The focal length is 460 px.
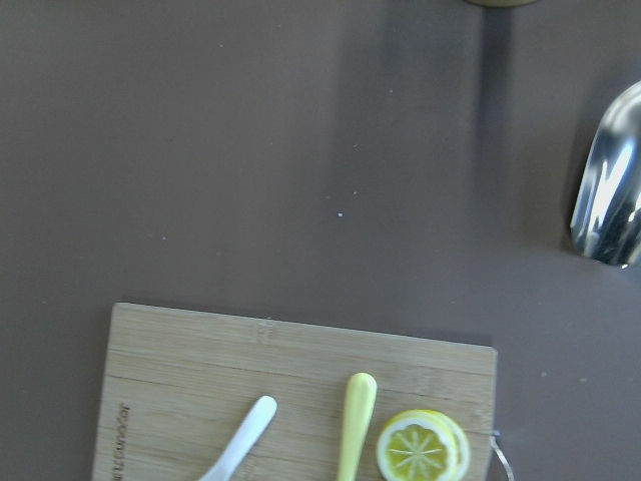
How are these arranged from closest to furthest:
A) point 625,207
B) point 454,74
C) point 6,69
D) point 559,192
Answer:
point 625,207 < point 559,192 < point 454,74 < point 6,69

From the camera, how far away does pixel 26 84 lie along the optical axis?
474 mm

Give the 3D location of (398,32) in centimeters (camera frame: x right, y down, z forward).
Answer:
(6.8, -18.5, 41.5)

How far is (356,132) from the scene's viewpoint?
1.350ft

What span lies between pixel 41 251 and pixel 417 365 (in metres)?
0.370

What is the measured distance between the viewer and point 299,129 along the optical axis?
16.55 inches

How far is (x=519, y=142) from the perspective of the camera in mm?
387

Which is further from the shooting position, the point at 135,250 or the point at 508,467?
the point at 135,250

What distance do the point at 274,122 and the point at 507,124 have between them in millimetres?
203

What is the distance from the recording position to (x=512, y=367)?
370 millimetres

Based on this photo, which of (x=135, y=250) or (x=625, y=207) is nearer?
(x=625, y=207)

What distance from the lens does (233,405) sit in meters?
0.390

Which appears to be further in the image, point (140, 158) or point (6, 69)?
point (6, 69)

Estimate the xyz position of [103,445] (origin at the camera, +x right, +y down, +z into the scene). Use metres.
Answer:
(-0.191, 0.181, 0.405)

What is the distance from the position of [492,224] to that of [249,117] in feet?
0.773

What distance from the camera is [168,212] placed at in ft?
1.421

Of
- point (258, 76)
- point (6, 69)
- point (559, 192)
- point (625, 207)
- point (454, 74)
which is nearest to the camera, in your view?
point (625, 207)

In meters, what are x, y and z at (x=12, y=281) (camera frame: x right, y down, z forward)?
(-0.303, 0.041, 0.453)

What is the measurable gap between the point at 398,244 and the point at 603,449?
8.71 inches

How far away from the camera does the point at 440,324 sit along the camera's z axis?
0.382m

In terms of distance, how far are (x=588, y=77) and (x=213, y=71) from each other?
33.0 cm

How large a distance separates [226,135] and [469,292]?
0.257 meters

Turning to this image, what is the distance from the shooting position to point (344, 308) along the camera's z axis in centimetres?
39.7
